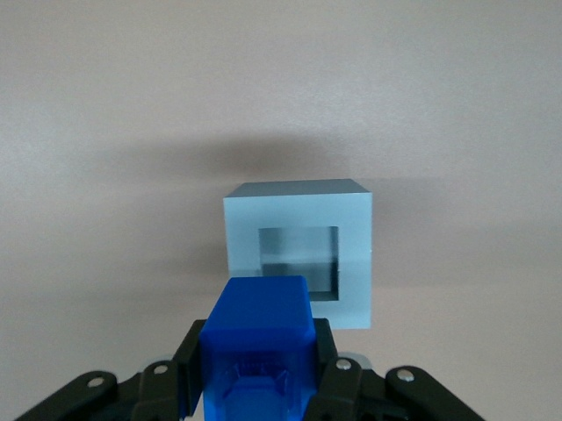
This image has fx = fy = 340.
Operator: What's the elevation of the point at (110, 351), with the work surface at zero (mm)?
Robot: around 0 mm
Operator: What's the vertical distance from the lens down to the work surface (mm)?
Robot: around 284 mm
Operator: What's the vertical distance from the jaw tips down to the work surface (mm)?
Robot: around 142 mm
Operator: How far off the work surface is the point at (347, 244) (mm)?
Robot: around 77 mm
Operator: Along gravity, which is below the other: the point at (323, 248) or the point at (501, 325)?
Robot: the point at (501, 325)
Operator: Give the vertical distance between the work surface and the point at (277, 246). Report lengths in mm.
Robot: around 67 mm
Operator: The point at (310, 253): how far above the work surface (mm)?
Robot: around 68 mm
